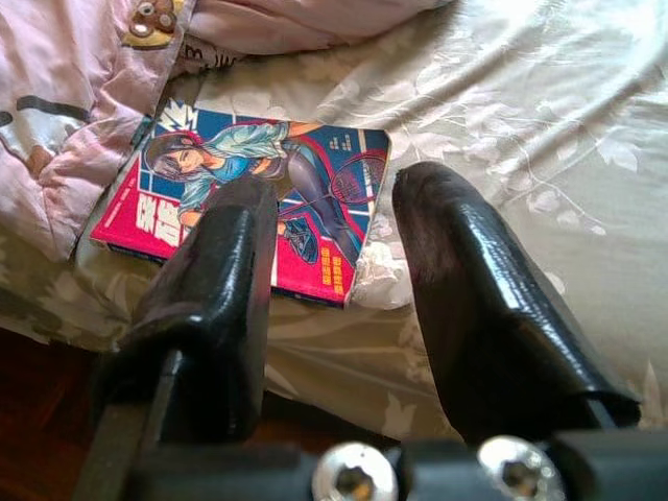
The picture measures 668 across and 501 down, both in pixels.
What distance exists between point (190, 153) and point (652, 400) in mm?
374

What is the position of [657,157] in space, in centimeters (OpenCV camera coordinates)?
(27.2, -7.3, 34.5)

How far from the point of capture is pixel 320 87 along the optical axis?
401mm

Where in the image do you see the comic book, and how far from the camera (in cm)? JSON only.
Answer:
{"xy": [232, 153], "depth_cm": 34.5}

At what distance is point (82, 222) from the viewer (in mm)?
320

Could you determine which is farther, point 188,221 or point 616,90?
point 616,90

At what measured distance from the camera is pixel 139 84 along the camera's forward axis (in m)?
0.359

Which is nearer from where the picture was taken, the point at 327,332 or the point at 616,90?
the point at 327,332

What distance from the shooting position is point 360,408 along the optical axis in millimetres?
332

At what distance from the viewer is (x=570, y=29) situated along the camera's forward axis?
44.2 cm

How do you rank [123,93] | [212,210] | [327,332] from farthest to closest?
1. [123,93]
2. [327,332]
3. [212,210]

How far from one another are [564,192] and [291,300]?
0.759ft

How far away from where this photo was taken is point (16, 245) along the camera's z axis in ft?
1.111

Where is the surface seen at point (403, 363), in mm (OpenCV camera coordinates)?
(51, 83, 291)

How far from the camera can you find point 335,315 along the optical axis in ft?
0.952

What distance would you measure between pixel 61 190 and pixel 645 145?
1.557 feet

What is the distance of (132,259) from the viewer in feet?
1.036

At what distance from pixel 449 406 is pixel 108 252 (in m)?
0.308
